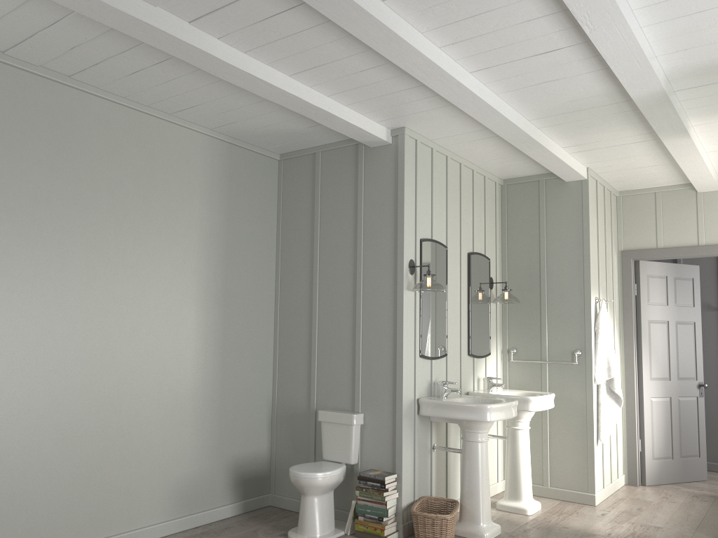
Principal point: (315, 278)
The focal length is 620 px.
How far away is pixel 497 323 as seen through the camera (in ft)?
17.9

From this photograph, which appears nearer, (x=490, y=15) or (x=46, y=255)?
(x=490, y=15)

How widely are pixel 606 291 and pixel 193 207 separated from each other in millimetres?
3727

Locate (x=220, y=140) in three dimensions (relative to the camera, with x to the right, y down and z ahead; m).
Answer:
(-0.70, -1.02, 4.55)

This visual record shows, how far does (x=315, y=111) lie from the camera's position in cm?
380

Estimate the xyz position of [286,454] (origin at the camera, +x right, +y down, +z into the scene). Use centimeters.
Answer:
(-23, 135, 474)

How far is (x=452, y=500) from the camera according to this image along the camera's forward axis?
13.9 feet

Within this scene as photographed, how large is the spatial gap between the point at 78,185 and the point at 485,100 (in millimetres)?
2425

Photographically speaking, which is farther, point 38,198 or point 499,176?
point 499,176

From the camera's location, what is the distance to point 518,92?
12.1 feet

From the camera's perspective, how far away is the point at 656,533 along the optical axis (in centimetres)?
430

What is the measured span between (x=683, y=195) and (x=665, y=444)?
7.67ft

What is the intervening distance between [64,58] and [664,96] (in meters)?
3.32

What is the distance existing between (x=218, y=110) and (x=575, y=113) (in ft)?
7.60

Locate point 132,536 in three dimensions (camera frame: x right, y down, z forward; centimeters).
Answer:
(-113, 159, 381)

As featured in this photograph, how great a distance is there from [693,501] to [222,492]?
3912 mm

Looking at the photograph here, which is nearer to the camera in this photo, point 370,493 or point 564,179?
point 370,493

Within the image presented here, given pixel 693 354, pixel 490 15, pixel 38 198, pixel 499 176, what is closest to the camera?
pixel 490 15

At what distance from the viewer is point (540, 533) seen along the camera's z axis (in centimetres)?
424

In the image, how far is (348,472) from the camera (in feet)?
14.4

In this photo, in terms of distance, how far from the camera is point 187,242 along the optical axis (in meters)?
4.27

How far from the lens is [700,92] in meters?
3.62

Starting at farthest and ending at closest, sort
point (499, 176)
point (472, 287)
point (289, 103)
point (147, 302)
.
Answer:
1. point (499, 176)
2. point (472, 287)
3. point (147, 302)
4. point (289, 103)
